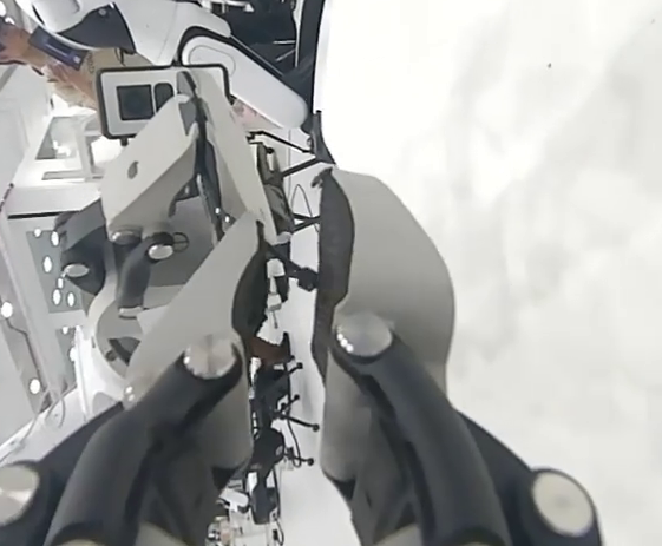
(1) depth of the spot at pixel x=590, y=534
Answer in centimeters.
Solution: 7.0 cm from the camera.
(2) Is the spot at pixel x=166, y=197 or is the spot at pixel x=384, y=313 the farther one from the camera?
Solution: The spot at pixel x=166, y=197 is the farther one.
(3) Is the spot at pixel x=498, y=497 or is the spot at pixel x=227, y=153 the farther one from the camera?
Solution: Farther: the spot at pixel x=227, y=153
